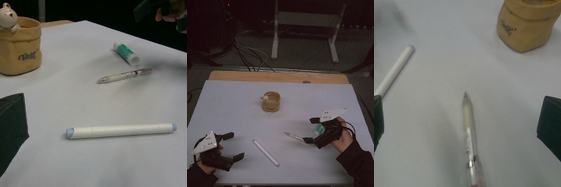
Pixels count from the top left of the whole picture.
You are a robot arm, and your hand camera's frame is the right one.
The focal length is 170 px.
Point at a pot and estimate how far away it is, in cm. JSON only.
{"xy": [527, 23], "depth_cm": 22.4}
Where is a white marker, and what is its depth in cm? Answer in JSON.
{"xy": [394, 70], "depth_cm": 26.2}
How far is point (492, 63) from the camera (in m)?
0.261
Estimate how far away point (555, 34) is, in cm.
28.1
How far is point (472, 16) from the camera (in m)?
0.338
